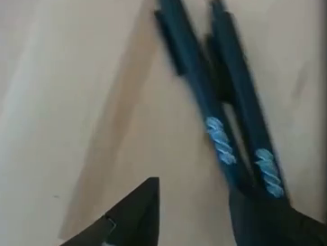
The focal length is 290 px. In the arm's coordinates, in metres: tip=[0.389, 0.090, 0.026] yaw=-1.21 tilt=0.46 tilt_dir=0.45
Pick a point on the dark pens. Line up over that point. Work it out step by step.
Dark pens: at (224, 119)
Going straight down, the gripper lands at: (193, 187)
Gap right in the image ≈ 0.014 m
Gap up in the image ≈ 0.028 m
Image right, in the arm's axes = (cos(yaw), sin(yaw)) = (cos(-1.21), sin(-1.21)) = (0.353, -0.936)
Image up, in the arm's axes = (-sin(yaw), cos(yaw)) = (0.936, 0.353)
Move = gap right × image right + gap up × image up = 0.014 × (0.353, -0.936) + 0.028 × (0.936, 0.353) = (0.031, -0.003) m
Goal = tip + move = (0.389, 0.090) + (0.031, -0.003) = (0.420, 0.087) m
Distance to move = √(0.031² + (-0.003)²) = 0.031 m
Lined up to begin with (within 0.02 m)? 0.031 ≥ 0.02, so no
